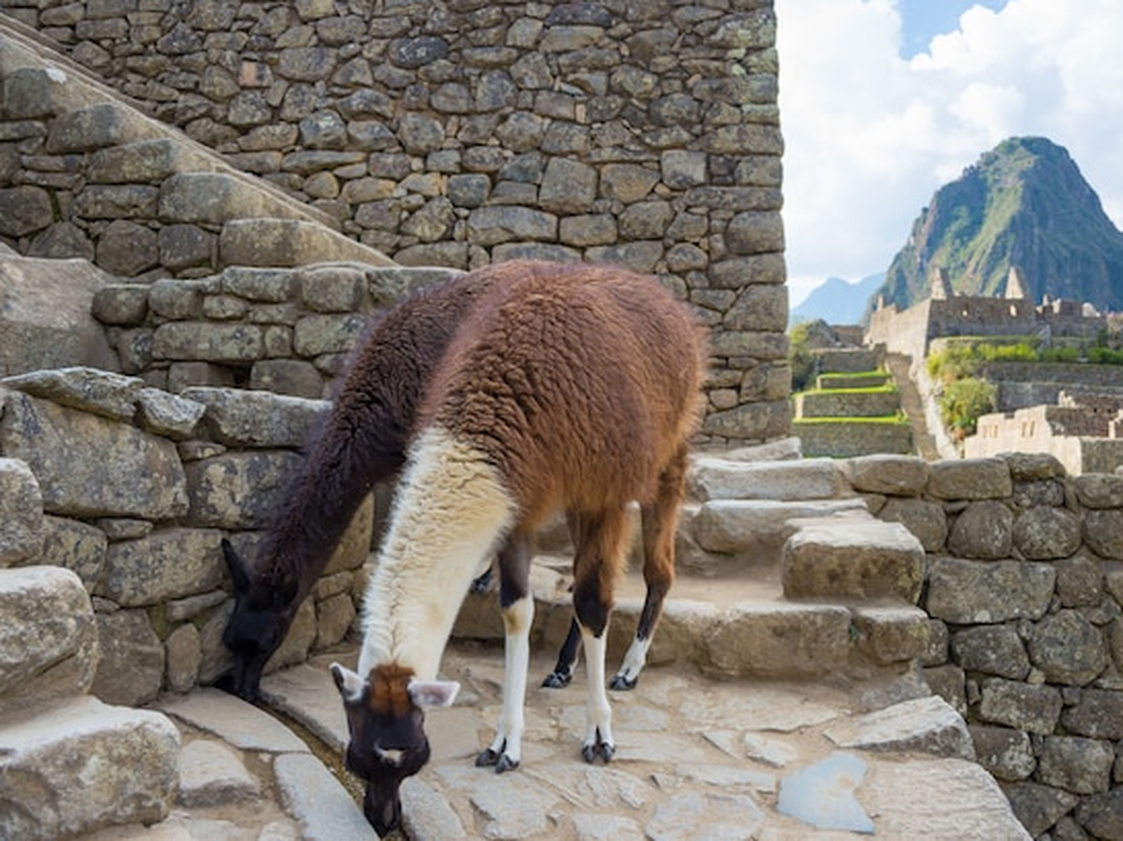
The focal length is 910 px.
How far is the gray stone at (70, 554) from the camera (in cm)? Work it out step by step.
Opposite edges: (42, 543), (105, 564)
Actual size ≈ 19.9 cm
Size in the image = √((105 − 42)² + (564 − 543)²) = 66 px
Distance = focal length × actual size / size in the image = 910 × 19.9 / 66 = 274.4 cm
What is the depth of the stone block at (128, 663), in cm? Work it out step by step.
Opposite edges: (128, 610), (128, 706)
Actual size ≈ 30.5 cm
Size in the image = 706 − 610 = 96 px
Distance = focal length × actual size / size in the image = 910 × 30.5 / 96 = 289.1 cm
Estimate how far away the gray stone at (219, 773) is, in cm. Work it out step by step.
Opposite edges: (178, 788), (260, 788)
Actual size ≈ 21.8 cm
Size in the image = 260 − 178 = 82 px
Distance = focal length × actual size / size in the image = 910 × 21.8 / 82 = 241.9 cm
